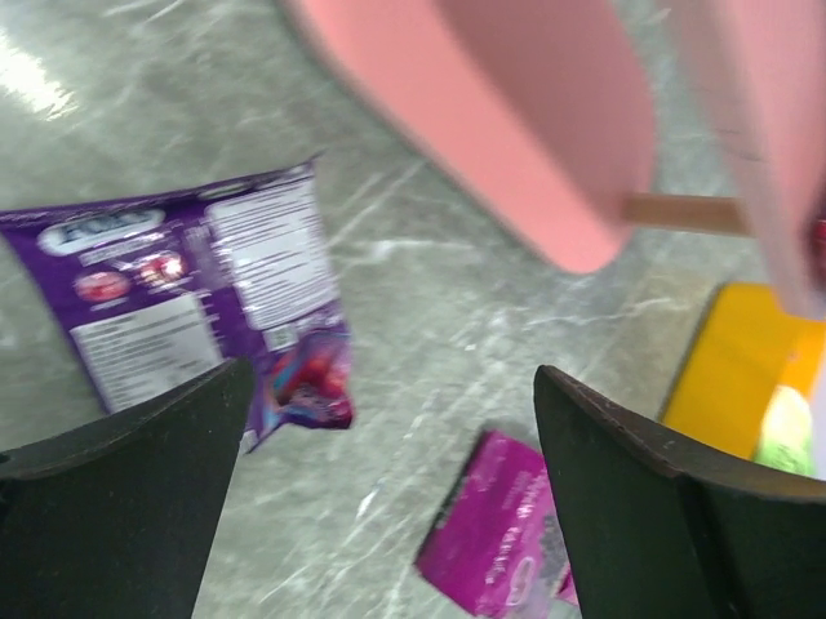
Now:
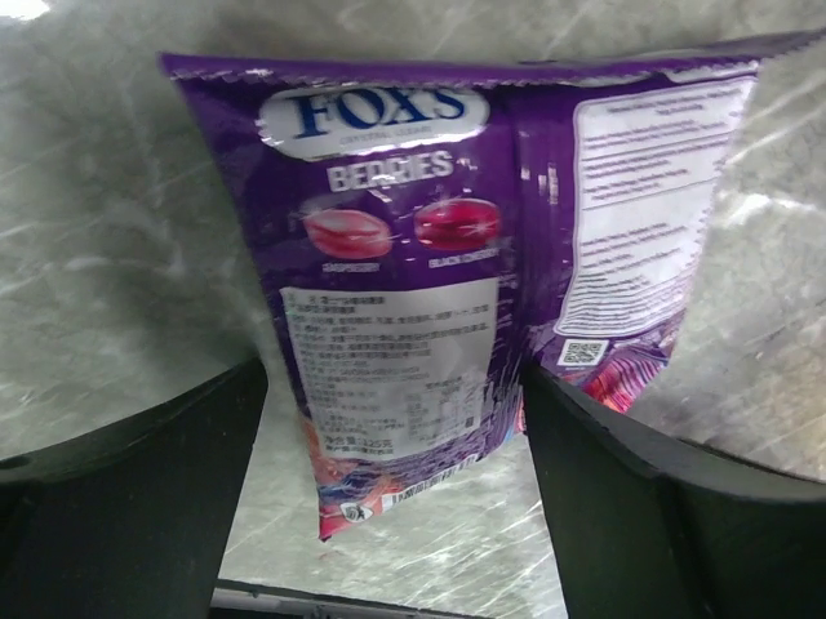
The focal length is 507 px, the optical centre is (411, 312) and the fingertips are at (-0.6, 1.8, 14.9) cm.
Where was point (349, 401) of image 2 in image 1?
[135, 391]
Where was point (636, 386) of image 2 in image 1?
[344, 360]
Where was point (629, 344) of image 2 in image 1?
[306, 325]
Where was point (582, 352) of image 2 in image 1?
[275, 333]
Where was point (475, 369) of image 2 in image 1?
[208, 353]
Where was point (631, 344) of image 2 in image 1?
[308, 325]
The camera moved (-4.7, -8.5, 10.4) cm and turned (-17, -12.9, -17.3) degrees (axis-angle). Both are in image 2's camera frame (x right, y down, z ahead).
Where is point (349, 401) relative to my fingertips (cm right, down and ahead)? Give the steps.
In image 1: (135, 391)
Lens distortion: small
With the camera's turn undone = (135, 391) rotated by (17, 12.9, 17.3) degrees = (276, 177)
Disparity in y = 177 - 401 = -224 px
Pixels from centre = 177 - 312 = -135 px
Depth = (focal length × move down - pixels from centre × move ahead) / disparity = (507 × (-8.5) - (-135) × 10.4) / (-224) = (-4309.5 - (-1404)) / (-224) = -2905.5 / (-224) = 13.0 cm
Right of the camera = (x - centre x) × depth / focal length = (349 - 411) × 13.0 / 507 = -1.6 cm
Down from the camera = (y - centre y) × depth / focal length = (401 - 312) × 13.0 / 507 = 2.3 cm
From the fingertips = (right, down, depth) - fingertips = (-1.6, 2.3, 13.0) - (-0.6, 1.8, 14.9) = (-1.0, 0.5, -1.9) cm
Between the fingers? maybe
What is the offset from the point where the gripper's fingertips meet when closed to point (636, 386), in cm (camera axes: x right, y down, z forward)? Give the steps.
In image 1: (344, 360)
Lens distortion: small
With the camera's turn undone = (344, 360) rotated by (17, 12.9, 17.3) degrees = (469, 205)
Disparity in y = 205 - 386 = -181 px
Pixels from centre = 205 - 312 = -107 px
Depth = (focal length × move down - pixels from centre × move ahead) / disparity = (507 × (-8.5) - (-107) × 10.4) / (-181) = (-4309.5 - (-1112.8)) / (-181) = -3196.7 / (-181) = 17.7 cm
Right of the camera = (x - centre x) × depth / focal length = (636 - 411) × 17.7 / 507 = 7.9 cm
Down from the camera = (y - centre y) × depth / focal length = (386 - 312) × 17.7 / 507 = 2.6 cm
From the fingertips = (right, down, depth) - fingertips = (7.9, 2.6, 17.7) - (-0.6, 1.8, 14.9) = (8.5, 0.8, 2.8) cm
Between the fingers? no
